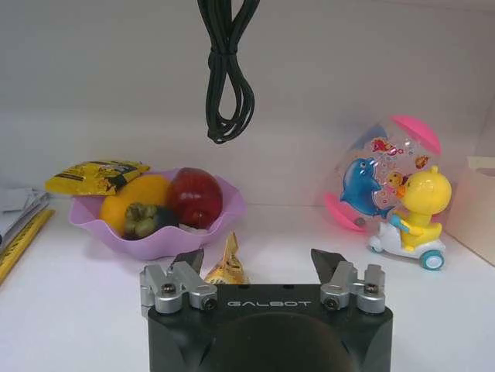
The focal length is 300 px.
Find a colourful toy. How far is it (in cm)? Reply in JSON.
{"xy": [425, 194], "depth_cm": 35.3}
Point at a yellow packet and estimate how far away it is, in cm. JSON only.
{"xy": [102, 177], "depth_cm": 39.1}
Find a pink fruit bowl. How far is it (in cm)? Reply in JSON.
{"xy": [171, 240], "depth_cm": 31.6}
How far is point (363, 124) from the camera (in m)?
0.495
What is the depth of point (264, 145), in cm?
49.4
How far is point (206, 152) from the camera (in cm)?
49.1
